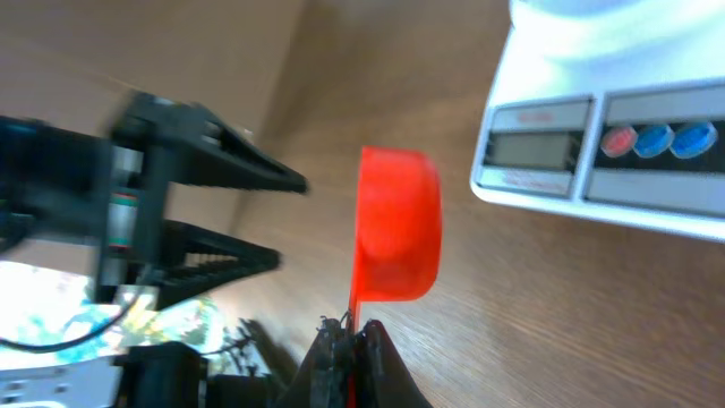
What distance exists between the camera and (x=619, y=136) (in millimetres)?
179

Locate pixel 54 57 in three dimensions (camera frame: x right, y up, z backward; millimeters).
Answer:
(-591, 284, -707)

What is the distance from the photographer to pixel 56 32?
2.308ft

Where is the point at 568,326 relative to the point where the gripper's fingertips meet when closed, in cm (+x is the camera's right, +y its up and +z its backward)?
(11.0, -3.0, -9.7)

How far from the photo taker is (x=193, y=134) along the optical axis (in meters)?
0.175

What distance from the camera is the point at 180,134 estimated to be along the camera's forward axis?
6.60 inches

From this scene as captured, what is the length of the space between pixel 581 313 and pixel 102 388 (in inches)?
13.93

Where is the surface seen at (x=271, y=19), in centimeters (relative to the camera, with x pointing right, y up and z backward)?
(-21.4, 44.7, -89.0)

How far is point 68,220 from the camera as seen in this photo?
6.66 inches

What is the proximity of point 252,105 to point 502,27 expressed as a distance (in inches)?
27.87

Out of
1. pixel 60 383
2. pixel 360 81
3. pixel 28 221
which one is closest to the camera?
pixel 28 221

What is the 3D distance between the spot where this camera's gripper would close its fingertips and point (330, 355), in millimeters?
24

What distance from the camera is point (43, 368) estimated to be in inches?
11.63

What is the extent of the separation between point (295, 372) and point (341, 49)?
0.484 meters

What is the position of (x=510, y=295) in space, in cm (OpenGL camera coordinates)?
(9.2, -5.6, -22.4)

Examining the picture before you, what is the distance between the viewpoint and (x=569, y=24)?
195 millimetres

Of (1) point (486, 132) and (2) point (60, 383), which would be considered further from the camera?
(2) point (60, 383)

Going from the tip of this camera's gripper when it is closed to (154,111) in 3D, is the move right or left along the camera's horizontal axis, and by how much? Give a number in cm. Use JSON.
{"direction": "left", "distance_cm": 10.0}

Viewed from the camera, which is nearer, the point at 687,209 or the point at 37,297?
the point at 687,209

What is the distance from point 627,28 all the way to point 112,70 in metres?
0.882

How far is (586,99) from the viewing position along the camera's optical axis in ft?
0.642

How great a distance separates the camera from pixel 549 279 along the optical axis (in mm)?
207

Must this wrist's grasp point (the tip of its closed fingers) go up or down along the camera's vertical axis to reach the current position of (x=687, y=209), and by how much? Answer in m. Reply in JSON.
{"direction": "up", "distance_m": 0.033}

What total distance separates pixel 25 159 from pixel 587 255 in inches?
10.78

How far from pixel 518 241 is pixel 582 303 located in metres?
0.052

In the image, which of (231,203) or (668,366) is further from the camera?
(231,203)

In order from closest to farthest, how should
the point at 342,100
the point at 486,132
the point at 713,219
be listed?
the point at 713,219 → the point at 486,132 → the point at 342,100
